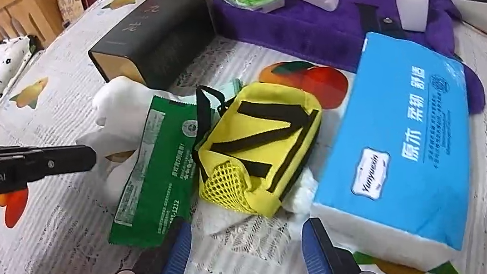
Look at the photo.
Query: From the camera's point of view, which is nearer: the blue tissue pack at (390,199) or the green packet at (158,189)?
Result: The blue tissue pack.
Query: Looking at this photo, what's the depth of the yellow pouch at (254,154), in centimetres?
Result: Approximately 18.9 cm.
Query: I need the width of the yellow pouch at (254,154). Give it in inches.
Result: Approximately 3.2 in.
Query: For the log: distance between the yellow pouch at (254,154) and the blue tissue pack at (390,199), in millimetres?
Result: Approximately 95 mm.
